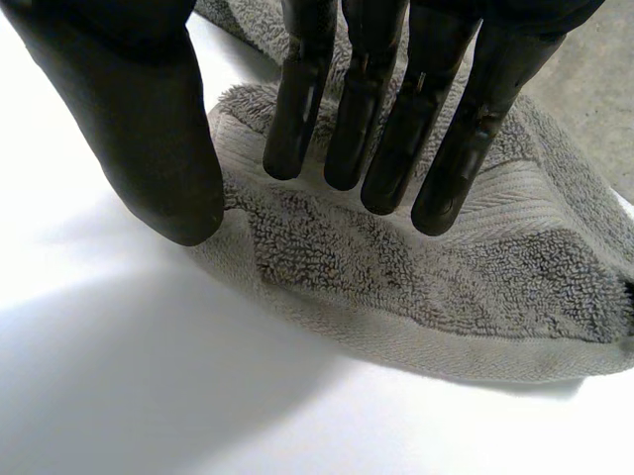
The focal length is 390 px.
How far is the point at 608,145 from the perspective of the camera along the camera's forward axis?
0.573 meters

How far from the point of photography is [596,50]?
0.564m

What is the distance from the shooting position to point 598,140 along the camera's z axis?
0.580 metres

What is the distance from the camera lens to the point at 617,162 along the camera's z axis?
0.569 metres

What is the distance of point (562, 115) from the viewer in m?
0.606

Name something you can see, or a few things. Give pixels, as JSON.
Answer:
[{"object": "folded towel", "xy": [446, 286]}]

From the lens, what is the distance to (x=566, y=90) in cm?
59.6

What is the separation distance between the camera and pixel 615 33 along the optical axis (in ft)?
1.793
